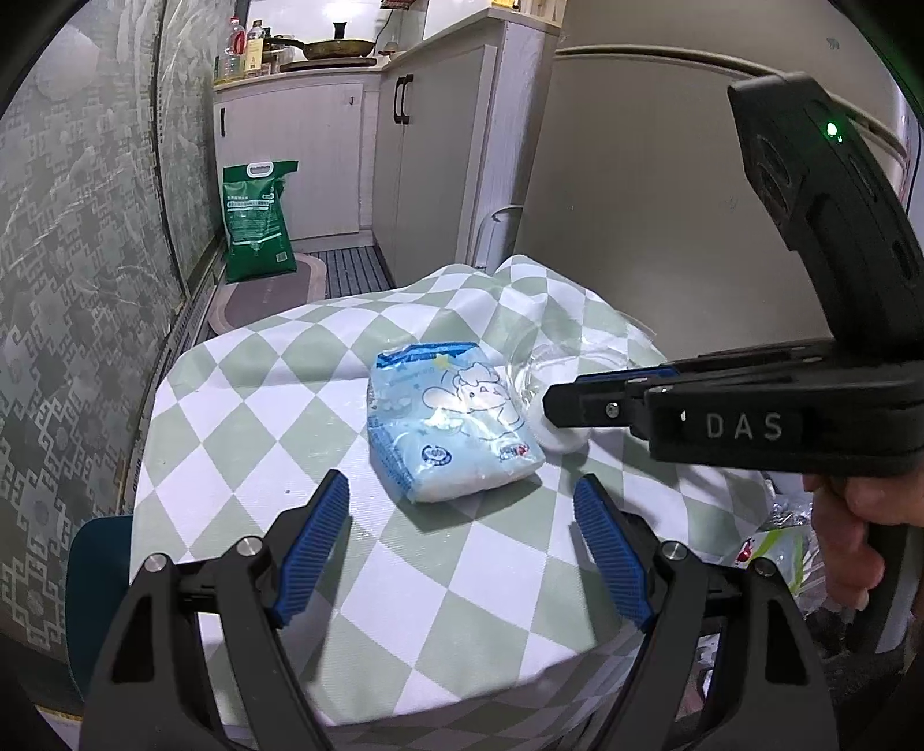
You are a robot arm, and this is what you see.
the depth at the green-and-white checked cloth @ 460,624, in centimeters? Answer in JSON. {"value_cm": 9.0}
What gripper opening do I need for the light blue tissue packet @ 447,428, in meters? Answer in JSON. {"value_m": 0.062}
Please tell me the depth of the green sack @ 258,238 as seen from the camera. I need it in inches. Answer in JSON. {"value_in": 38.9}
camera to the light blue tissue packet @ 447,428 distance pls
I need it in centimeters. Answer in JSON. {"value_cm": 13.7}
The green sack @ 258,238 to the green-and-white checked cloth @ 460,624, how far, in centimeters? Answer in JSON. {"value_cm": 125.6}
